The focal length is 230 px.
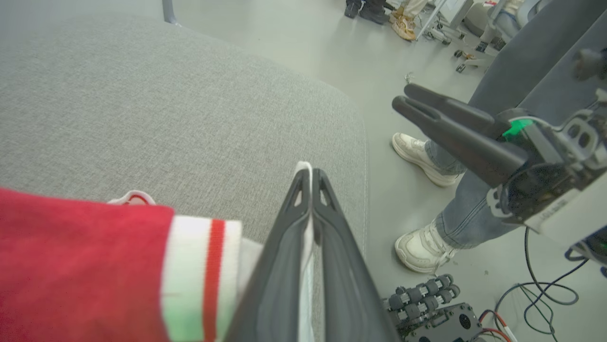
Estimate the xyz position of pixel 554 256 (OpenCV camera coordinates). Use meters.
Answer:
(0.945, 0.355, 0.817)

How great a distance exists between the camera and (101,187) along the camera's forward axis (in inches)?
7.09

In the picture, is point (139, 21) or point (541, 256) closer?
point (139, 21)

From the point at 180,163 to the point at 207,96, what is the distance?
0.386 ft

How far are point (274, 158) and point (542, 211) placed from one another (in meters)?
0.22

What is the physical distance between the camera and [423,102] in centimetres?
19.6

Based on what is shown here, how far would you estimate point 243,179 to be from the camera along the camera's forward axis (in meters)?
0.23

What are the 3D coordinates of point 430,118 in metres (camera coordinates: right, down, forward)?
(0.097, -0.034, 0.176)

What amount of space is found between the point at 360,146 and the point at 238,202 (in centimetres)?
20.8

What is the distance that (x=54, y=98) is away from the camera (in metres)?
0.23

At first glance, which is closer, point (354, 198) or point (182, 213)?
point (182, 213)

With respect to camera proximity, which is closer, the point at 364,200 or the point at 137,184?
the point at 137,184

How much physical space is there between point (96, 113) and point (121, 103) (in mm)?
26

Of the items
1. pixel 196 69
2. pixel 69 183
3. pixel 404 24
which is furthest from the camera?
pixel 404 24

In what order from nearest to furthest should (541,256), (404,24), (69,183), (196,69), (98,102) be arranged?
(69,183) < (98,102) < (196,69) < (541,256) < (404,24)

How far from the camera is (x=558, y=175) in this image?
123 mm

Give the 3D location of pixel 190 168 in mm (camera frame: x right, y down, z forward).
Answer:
(-107, 6, 218)

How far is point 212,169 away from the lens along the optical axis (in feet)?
0.74

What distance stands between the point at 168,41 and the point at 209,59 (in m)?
0.08

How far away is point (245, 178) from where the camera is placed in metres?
0.23

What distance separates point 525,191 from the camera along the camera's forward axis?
0.447ft

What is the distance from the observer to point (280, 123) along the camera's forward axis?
12.22 inches

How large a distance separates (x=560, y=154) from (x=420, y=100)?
0.10 m
